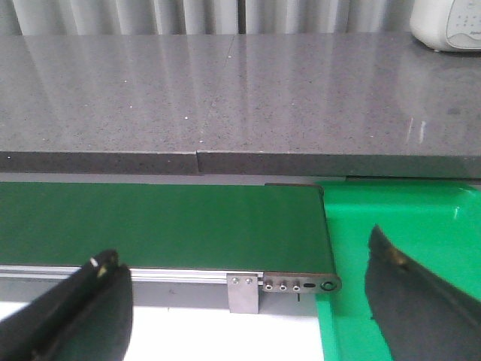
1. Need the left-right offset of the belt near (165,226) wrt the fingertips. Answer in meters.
0.094 m left
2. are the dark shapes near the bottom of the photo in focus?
no, they're quite blurry.
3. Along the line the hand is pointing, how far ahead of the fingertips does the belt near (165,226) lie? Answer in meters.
0.302 m
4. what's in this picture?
a dark green belt-like surface with a metal edge sits next to a brighter green area, with a speckled grey counter behind and two blurry dark gripper fingers in front.
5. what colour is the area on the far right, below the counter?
it's bright green.
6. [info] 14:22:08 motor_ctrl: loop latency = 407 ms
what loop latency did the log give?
it gave a loop latency of 407 ms.
